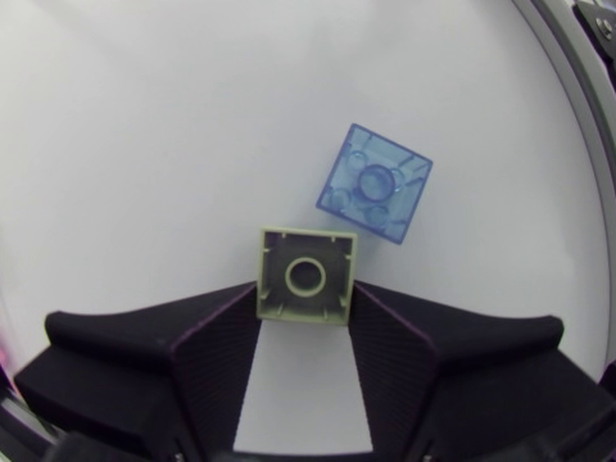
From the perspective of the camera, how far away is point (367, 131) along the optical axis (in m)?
0.093

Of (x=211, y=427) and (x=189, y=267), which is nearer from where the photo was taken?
(x=211, y=427)

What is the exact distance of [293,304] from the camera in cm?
9.3

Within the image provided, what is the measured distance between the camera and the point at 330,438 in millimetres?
118

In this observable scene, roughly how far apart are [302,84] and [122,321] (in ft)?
0.365

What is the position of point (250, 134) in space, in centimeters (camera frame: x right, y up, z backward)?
(-2.4, 4.0, -11.6)

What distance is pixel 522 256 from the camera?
11.3 centimetres

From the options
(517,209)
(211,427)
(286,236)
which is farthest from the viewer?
(517,209)

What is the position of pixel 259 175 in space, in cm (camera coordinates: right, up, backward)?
(-2.0, 2.3, -11.6)

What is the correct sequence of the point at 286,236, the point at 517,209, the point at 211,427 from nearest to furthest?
the point at 211,427
the point at 286,236
the point at 517,209

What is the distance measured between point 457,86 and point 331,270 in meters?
0.104

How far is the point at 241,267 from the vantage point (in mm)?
117

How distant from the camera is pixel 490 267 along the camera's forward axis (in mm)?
114

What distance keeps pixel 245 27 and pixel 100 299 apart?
156mm

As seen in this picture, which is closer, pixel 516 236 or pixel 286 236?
pixel 286 236

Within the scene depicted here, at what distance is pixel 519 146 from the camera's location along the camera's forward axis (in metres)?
0.112

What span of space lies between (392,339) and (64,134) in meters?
0.188

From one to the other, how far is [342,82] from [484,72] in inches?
3.02

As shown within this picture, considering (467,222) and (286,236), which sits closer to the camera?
(286,236)

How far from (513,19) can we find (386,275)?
0.175m

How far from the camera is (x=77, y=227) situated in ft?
0.391

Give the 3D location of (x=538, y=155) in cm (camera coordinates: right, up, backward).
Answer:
(11.9, 3.6, -11.2)

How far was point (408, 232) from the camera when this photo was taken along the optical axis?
11.5cm
